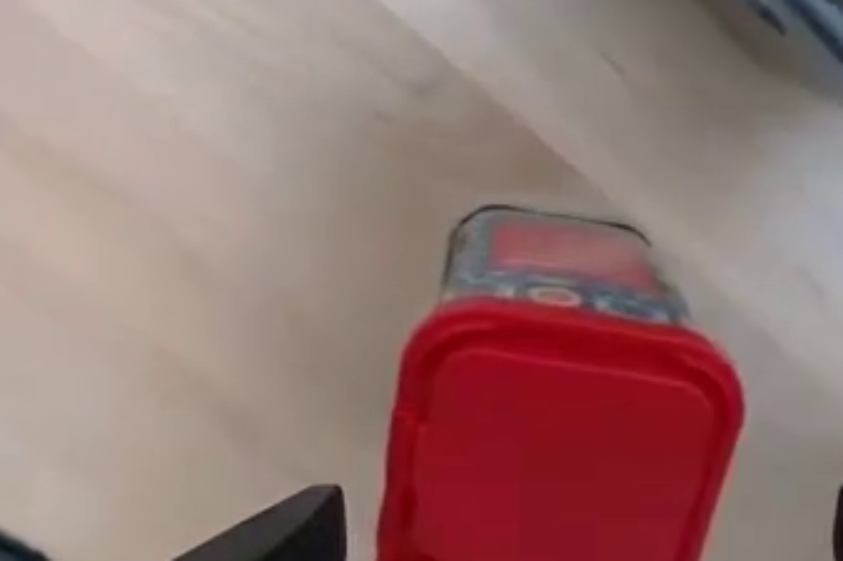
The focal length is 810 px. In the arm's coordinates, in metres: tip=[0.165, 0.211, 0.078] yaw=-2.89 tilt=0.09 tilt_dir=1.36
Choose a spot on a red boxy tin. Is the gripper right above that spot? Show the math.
Red boxy tin: at (567, 420)
Where the gripper would land: (594, 497)
Error right in the picture ~ -0.004 m
Error up in the picture ~ 0.012 m
Picture right, in the arm's axes = (cos(yaw), sin(yaw)) = (cos(-2.89), sin(-2.89)) = (-0.969, -0.249)
Picture up, in the arm's axes = (-sin(yaw), cos(yaw)) = (0.249, -0.969)
Move = error right * picture right + error up * picture up = -0.004 * (-0.969, -0.249) + 0.012 * (0.249, -0.969) = (0.007, -0.011) m
New position = tip + move = (0.165, 0.211) + (0.007, -0.011) = (0.172, 0.200) m
Length of the move = sqrt(0.007**2 + (-0.011)**2) = 0.013 m
Lined up (within 0.02 m)? 0.013 < 0.02, so yes
